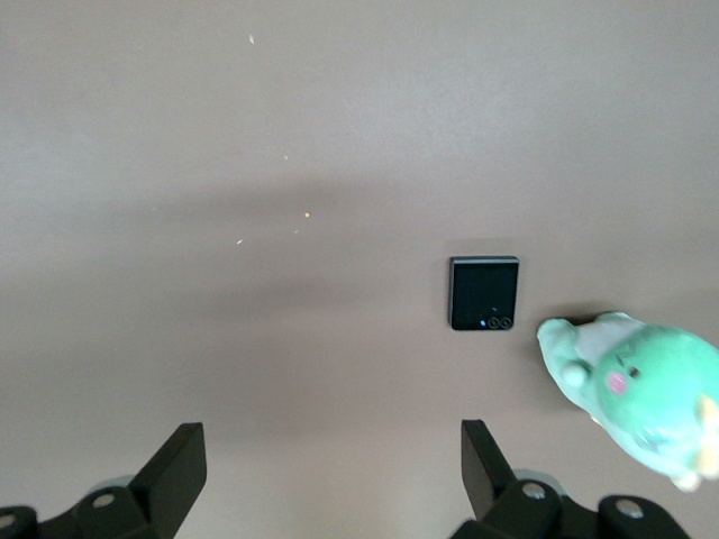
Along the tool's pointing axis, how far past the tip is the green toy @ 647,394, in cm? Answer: 16.7 cm
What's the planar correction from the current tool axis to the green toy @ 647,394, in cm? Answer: right: 23.7 cm and down: 5.7 cm
